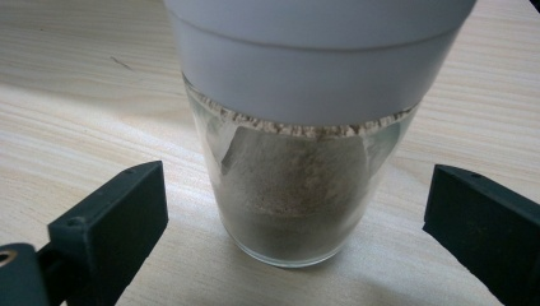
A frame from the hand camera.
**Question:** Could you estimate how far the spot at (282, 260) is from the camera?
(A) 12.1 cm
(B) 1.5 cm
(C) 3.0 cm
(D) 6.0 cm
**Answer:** (A) 12.1 cm

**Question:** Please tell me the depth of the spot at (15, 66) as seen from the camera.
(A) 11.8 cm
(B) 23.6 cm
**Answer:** (B) 23.6 cm

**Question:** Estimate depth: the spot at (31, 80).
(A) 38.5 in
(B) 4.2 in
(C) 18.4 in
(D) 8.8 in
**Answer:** (D) 8.8 in

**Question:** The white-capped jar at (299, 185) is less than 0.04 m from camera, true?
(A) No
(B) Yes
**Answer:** (A) No

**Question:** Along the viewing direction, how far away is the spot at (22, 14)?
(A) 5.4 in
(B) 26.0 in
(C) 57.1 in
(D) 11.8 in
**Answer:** (D) 11.8 in

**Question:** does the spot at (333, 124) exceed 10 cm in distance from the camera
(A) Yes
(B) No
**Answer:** (B) No

